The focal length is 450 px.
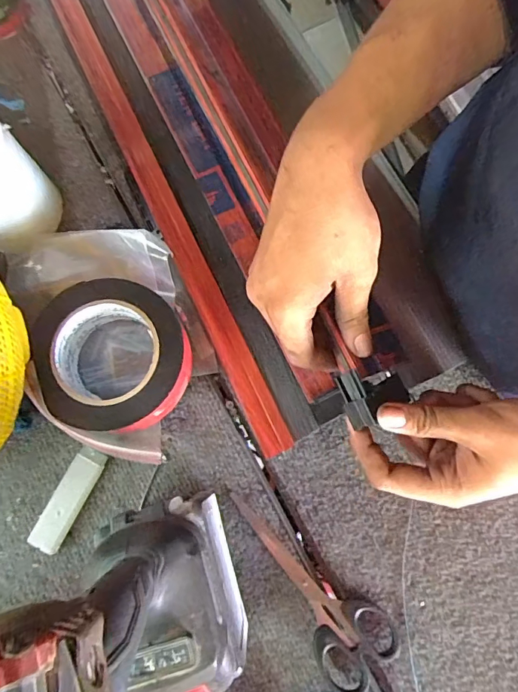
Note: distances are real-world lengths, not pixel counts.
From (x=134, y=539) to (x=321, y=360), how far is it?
172 millimetres

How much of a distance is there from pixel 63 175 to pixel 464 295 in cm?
38.4

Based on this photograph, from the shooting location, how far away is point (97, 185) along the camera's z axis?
45.0 cm

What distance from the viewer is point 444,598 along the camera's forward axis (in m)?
0.372

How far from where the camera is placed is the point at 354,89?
268 mm

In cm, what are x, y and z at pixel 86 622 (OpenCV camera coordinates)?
(-4.8, 7.6, 12.5)

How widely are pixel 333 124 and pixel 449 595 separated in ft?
1.210

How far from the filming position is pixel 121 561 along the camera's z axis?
0.810 feet

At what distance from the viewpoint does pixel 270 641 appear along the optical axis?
0.363 meters

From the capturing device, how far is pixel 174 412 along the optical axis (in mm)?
399

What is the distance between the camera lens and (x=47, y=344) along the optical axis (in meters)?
0.354

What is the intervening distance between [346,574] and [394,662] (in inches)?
2.86

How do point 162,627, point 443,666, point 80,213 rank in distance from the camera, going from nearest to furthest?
point 162,627
point 443,666
point 80,213

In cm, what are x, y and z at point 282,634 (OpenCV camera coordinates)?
(1.9, 23.1, 36.4)

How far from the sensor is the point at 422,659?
0.362m

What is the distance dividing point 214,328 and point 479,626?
0.324 meters

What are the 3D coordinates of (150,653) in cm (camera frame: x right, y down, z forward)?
(-5.8, 16.5, 24.4)

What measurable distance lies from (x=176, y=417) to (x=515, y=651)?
1.093 ft

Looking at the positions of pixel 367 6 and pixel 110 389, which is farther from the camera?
pixel 367 6

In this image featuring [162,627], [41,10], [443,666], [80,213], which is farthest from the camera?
[41,10]

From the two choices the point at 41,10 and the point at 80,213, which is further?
the point at 41,10

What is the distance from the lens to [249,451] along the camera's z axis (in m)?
0.394
